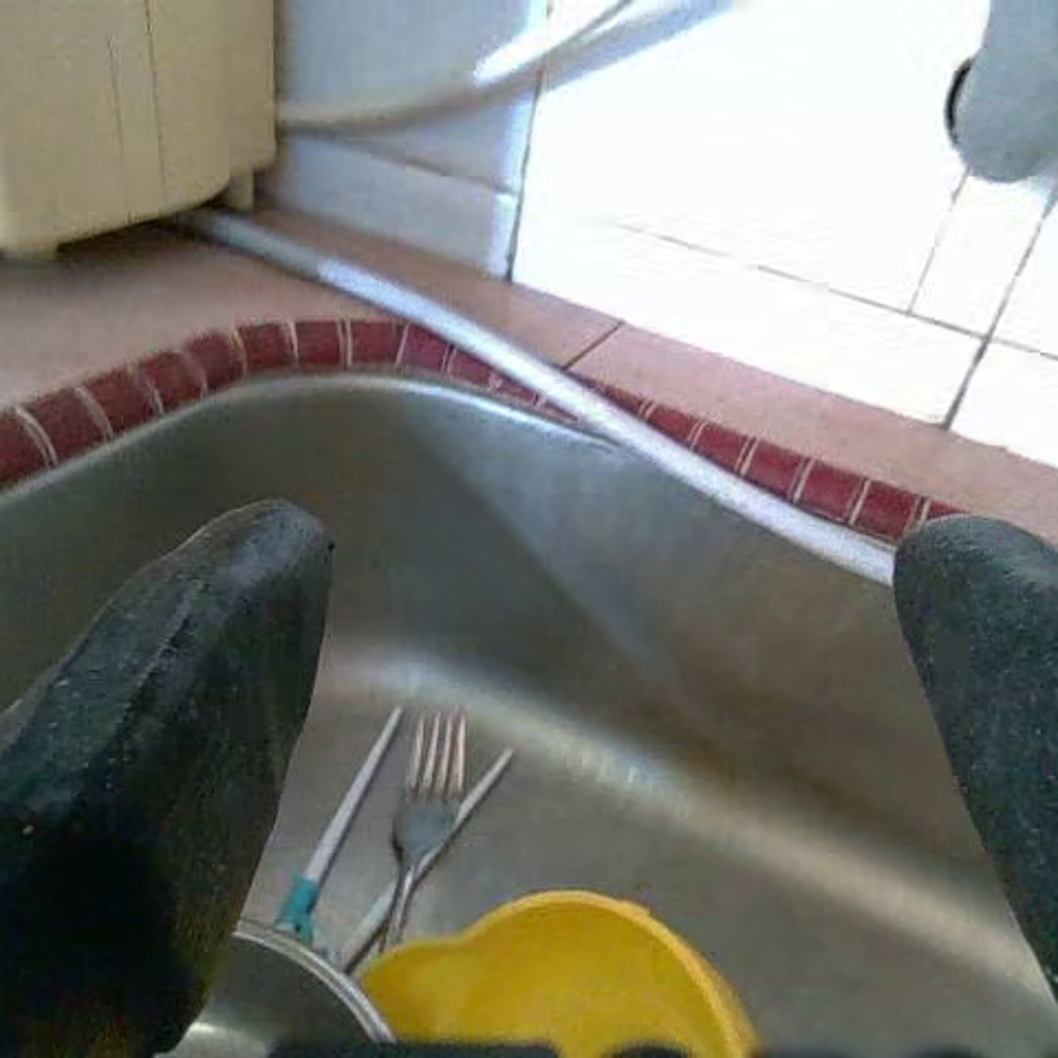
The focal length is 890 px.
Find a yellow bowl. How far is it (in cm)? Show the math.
Position in the image: (574, 970)
Opposite edges: (364, 974), (719, 974)
Apparent span = 719 - 364 = 355 px
Actual span ≈ 10.1 cm
Distance = focal length * actual span / apparent span = 890 * 10.1 / 355 = 25.3 cm
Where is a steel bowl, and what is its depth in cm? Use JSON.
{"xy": [278, 997], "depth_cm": 24.6}
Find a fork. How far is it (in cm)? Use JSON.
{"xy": [430, 799], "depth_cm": 33.2}
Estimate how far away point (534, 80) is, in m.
0.342
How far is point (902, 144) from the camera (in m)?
0.303
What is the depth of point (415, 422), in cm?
32.0
